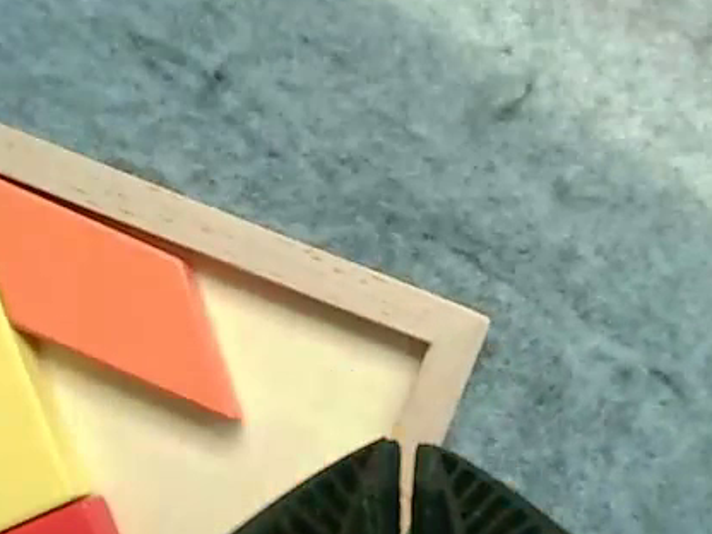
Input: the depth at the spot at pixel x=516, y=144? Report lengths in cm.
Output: It's about 17.0 cm away.
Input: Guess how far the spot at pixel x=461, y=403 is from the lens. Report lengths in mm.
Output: It's 163 mm away.
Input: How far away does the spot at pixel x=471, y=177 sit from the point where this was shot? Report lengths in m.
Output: 0.169 m.
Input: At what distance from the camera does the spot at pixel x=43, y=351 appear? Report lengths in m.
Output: It's about 0.165 m away.
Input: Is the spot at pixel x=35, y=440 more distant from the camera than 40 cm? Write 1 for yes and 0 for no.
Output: 0
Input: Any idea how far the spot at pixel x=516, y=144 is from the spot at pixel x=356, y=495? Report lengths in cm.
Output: I get 9.2 cm.
